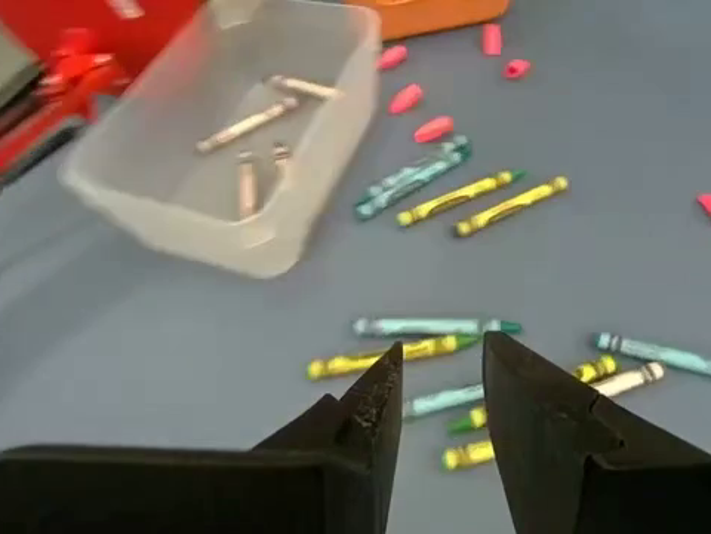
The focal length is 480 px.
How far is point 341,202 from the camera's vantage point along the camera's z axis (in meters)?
0.317

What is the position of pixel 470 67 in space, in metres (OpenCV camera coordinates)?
(0.090, -0.156, 0.370)

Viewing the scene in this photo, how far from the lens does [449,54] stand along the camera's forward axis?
1.253ft

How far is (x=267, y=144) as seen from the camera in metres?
0.353

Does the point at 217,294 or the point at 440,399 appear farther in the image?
the point at 217,294

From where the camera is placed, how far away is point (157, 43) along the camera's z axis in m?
0.345

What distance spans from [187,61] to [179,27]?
0.085ft

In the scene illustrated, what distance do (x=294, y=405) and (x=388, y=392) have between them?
0.188m

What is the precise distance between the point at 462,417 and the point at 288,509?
0.705 ft

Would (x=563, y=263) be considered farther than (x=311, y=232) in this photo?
No

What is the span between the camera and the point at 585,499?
59 millimetres

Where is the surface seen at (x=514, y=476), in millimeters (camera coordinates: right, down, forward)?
(28, 37, 82)

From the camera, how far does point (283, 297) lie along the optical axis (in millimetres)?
285

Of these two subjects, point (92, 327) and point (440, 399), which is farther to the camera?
point (92, 327)

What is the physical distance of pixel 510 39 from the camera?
1.252 feet

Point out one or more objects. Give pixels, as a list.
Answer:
- clear tray (227, 141)

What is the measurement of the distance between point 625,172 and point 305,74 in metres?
0.244

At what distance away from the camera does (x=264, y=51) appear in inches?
14.71
